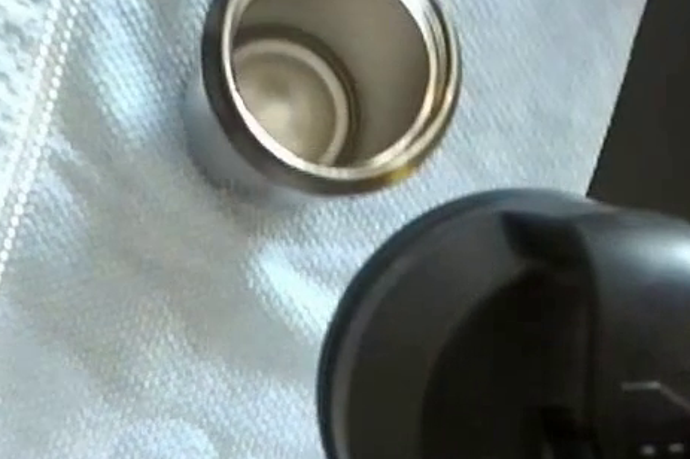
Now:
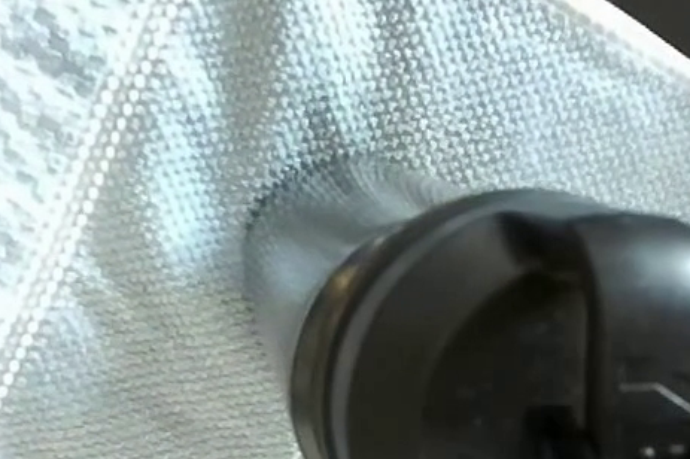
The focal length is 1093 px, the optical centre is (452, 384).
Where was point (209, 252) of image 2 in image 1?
[155, 120]
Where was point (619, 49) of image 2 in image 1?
out of view
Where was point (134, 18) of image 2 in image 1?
out of view
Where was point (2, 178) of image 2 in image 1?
out of view
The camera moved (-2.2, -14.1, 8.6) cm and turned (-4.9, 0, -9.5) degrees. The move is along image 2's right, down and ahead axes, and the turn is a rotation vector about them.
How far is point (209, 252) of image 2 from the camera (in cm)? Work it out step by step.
Match in image 1: (155, 120)
Lens distortion: small
Without the rotation = (155, 120) rotated by (4.9, 0, 9.5) degrees = (204, -28)
Shift in y = -28 - 252 = -280 px
Pixels from centre = -28 - 384 = -412 px
Depth = (focal length * move down - pixels from centre * move ahead) / shift = (1093 * (-14.1) - (-412) * 8.6) / (-280) = (-15411.3 - (-3543.2)) / (-280) = -11868.1 / (-280) = 42.4 cm
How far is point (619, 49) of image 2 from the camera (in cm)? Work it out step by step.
Match in image 1: out of view, so can't triangulate
Depth ~ 44.5 cm
